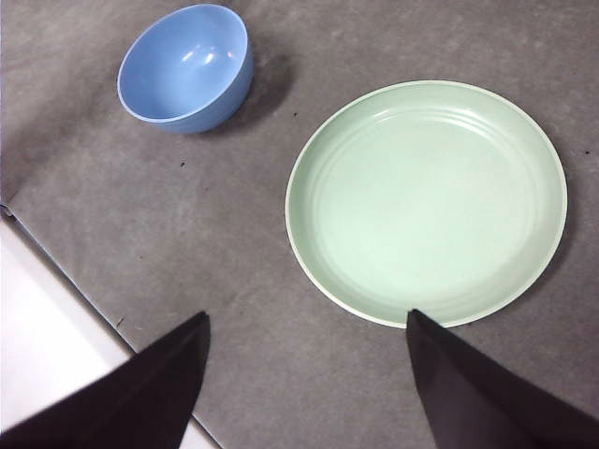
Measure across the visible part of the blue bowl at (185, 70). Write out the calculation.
Actual size ≈ 12.9 cm
Edges: (117, 84), (251, 57)
Size in pixels = sqrt((251 - 117)^2 + (84 - 57)^2) = 137 px
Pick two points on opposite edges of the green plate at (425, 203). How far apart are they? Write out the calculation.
Actual size ≈ 19.8 cm
Edges: (285, 206), (566, 200)
Size in pixels = sqrt((566 - 285)^2 + (206 - 200)^2) = 281 px
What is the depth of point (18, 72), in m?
0.549
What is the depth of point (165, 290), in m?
0.369
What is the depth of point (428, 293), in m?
0.303
